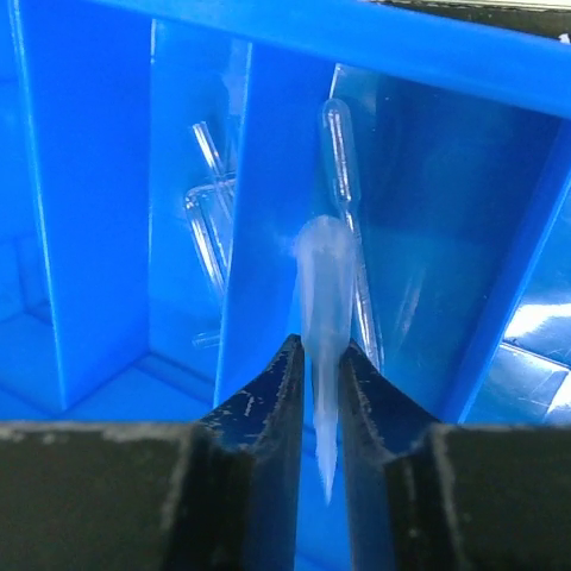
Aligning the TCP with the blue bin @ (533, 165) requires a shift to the right.
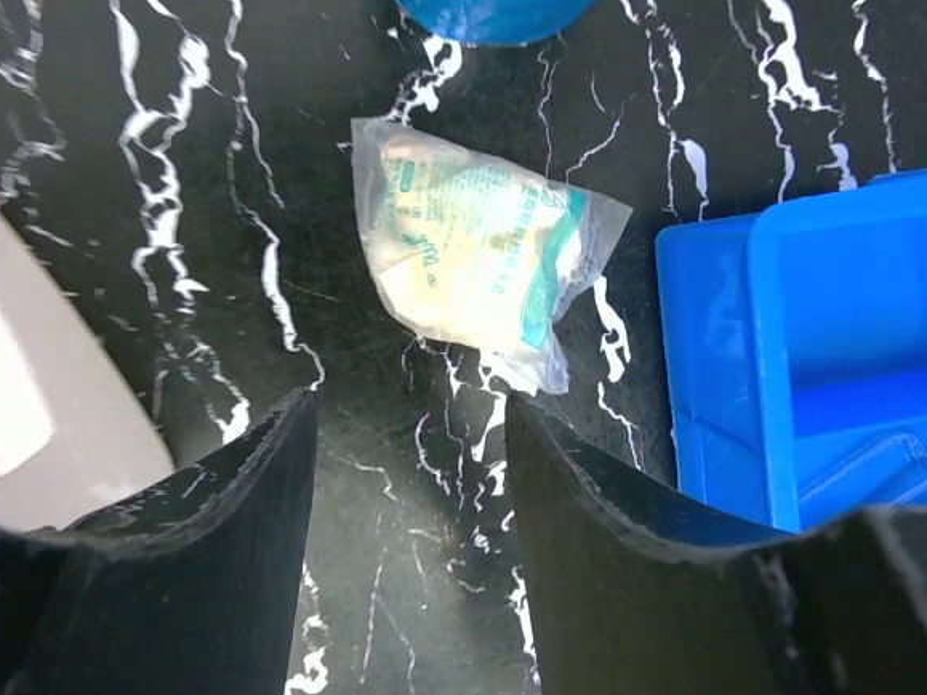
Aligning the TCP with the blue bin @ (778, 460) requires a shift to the right.
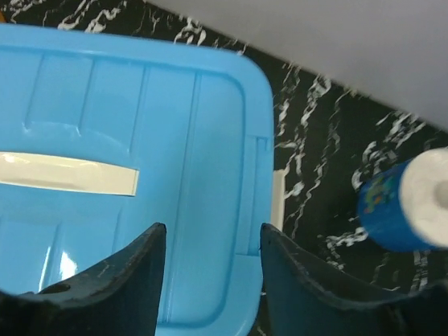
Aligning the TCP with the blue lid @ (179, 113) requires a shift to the left.
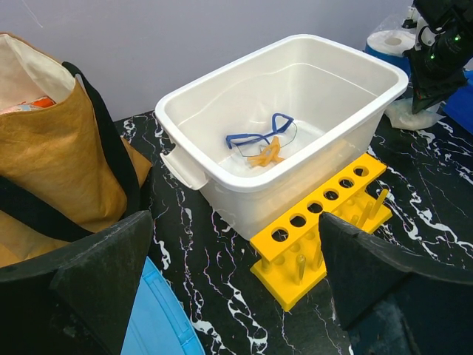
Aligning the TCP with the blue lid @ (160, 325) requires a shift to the left.
